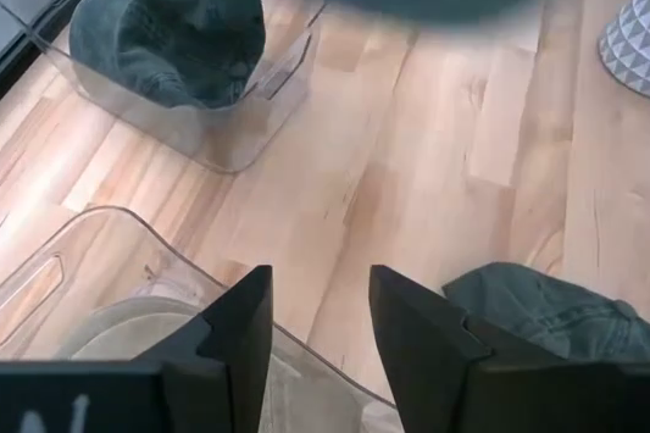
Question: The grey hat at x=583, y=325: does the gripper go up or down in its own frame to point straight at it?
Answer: You'd move down.

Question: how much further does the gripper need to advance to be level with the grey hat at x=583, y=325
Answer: Around 14.3 centimetres to go.

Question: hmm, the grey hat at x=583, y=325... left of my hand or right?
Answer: Hmm, right.

